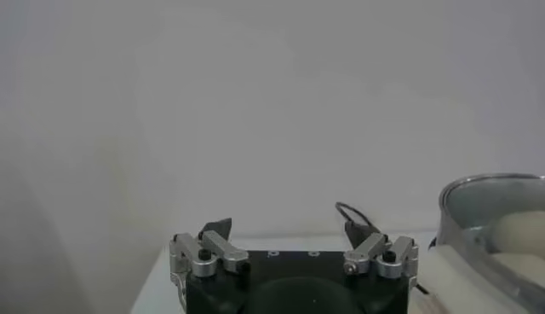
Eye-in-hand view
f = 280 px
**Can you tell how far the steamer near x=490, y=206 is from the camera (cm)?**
33.4 centimeters

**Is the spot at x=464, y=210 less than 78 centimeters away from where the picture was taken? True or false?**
True

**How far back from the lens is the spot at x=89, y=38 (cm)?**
45.0 centimeters

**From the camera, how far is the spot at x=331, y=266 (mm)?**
154 millimeters

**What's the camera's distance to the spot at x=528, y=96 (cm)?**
53.8 centimeters

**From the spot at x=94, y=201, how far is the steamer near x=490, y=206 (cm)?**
64.1 centimeters

